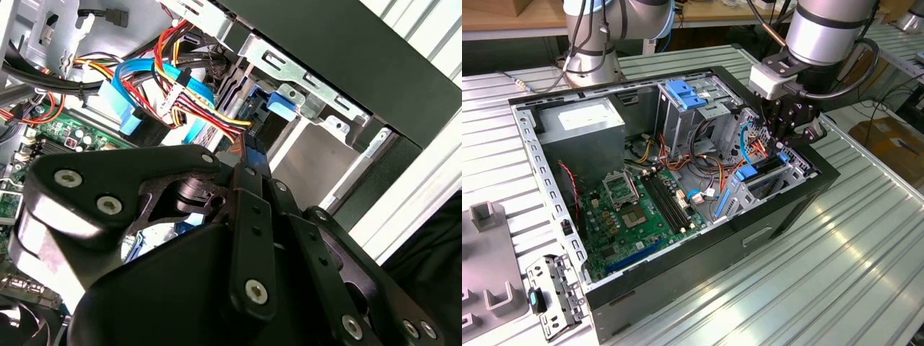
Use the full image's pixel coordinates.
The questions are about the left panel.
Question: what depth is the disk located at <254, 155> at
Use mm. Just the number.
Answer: 143

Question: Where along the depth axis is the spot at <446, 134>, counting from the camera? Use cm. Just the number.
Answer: 36.1

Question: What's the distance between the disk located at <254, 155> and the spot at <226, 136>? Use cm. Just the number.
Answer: 4.2

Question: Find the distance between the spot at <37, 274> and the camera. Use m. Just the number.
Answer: 0.075

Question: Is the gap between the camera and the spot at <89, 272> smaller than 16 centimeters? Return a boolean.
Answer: True

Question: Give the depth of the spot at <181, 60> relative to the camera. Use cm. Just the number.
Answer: 22.4

